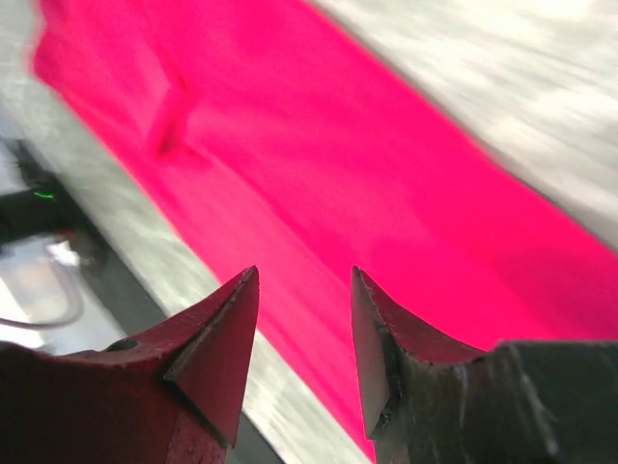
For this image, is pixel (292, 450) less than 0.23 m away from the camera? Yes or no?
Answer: no
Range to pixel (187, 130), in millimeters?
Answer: 256 mm
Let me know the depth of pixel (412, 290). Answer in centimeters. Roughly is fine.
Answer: 21 cm
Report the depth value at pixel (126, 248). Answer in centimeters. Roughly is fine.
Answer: 42 cm
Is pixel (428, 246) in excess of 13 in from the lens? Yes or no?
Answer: no
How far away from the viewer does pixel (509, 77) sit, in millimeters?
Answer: 154 mm
